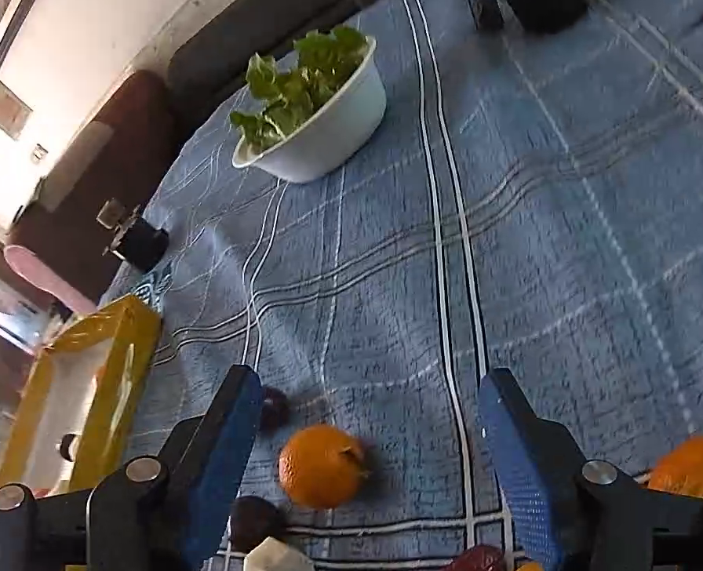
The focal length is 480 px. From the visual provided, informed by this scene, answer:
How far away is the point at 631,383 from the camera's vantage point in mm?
145

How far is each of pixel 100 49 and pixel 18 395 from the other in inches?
91.39

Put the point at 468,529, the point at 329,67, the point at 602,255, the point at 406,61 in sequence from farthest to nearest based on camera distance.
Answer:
the point at 406,61 → the point at 329,67 → the point at 602,255 → the point at 468,529

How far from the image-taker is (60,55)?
1767mm

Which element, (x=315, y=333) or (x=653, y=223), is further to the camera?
(x=315, y=333)

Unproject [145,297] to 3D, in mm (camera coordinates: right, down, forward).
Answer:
(-227, 16, 499)

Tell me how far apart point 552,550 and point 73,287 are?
1.575 m

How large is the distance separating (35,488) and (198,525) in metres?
0.523

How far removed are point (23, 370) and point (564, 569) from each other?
3.579m

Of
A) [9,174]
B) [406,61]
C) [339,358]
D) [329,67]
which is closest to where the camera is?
[339,358]

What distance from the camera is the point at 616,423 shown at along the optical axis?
0.465 feet

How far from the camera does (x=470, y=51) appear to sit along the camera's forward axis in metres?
0.337

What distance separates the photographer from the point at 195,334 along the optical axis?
0.372 metres

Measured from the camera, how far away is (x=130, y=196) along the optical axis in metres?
1.562

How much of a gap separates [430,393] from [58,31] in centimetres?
232.5

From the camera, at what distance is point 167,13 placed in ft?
5.284

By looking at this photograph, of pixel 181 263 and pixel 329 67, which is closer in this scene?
pixel 329 67

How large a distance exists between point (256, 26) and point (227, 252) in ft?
4.375

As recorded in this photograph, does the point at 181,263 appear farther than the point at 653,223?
Yes

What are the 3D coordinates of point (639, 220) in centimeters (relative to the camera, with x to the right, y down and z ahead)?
(12.0, -2.6, 17.4)

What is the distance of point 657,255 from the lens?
0.161 meters

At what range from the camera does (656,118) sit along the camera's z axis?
19.0 cm

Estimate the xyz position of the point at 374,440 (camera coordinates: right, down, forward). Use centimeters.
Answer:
(1.0, 6.9, 20.7)
